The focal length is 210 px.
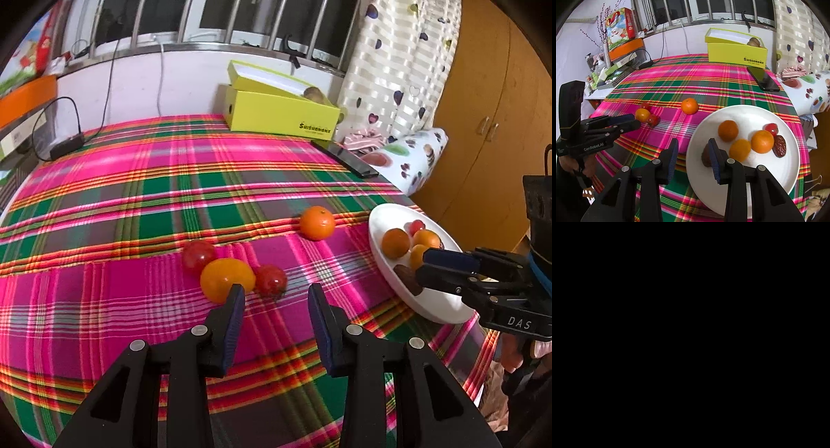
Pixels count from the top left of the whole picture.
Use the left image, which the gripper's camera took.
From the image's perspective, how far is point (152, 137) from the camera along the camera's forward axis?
0.35m

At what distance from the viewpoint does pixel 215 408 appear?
3.77 inches

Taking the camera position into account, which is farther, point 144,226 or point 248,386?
point 144,226

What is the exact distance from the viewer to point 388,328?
0.529 ft

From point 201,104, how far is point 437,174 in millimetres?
1043

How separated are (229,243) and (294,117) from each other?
385 mm

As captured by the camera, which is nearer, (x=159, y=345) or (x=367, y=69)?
(x=159, y=345)

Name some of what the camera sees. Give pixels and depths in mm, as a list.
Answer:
- yellow open box (281, 106): 413 mm
- patterned pillow (411, 159): 545 mm
- yellow-orange fruit (226, 278): 137 mm

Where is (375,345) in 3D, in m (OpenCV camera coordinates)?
(0.038, 0.042, 0.066)

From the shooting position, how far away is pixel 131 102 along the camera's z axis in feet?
1.37

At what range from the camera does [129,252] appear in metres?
0.16

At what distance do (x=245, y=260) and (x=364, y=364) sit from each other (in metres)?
0.14

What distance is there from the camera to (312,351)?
0.454 feet

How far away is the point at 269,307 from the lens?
0.16 meters

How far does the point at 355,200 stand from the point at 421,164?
0.48 meters

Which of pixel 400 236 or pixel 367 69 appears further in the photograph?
pixel 367 69

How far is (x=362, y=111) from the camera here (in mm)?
659

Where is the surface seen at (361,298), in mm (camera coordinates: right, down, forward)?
(80, 60, 181)
